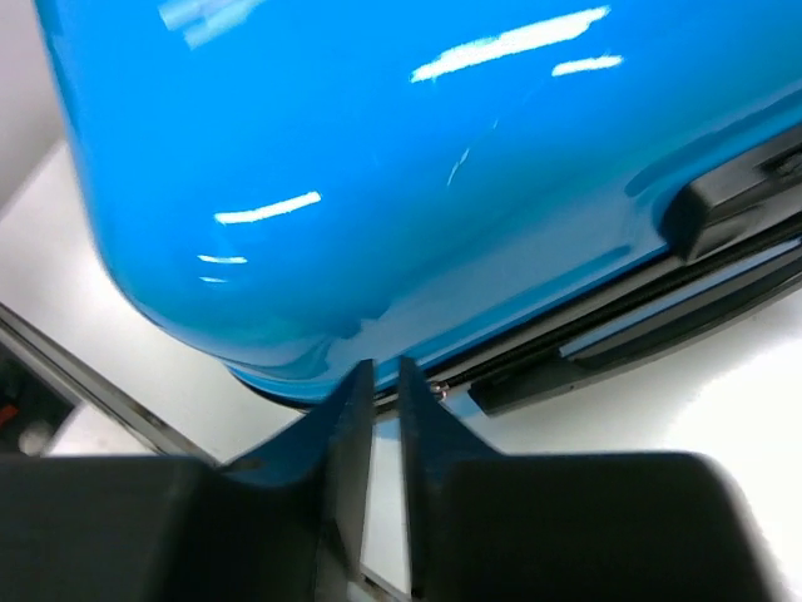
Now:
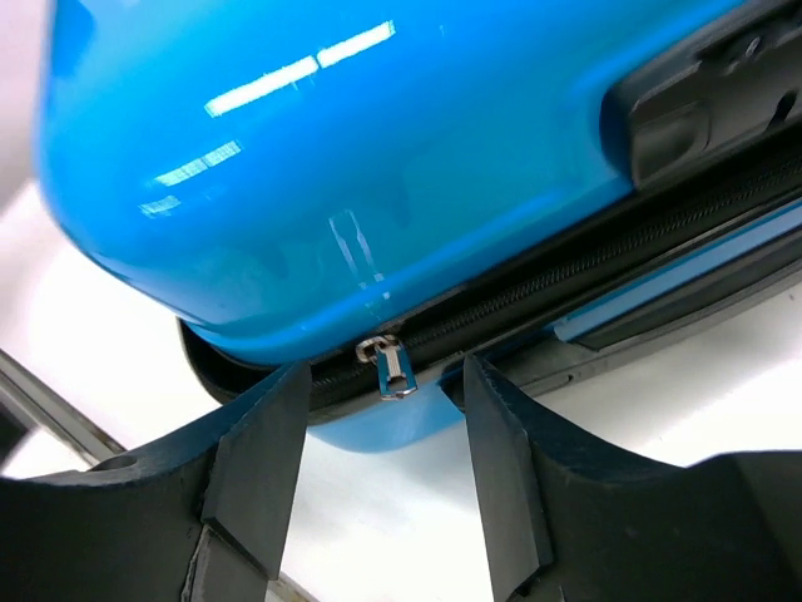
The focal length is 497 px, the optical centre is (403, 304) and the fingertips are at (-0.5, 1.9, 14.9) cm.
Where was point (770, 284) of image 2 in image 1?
[732, 316]
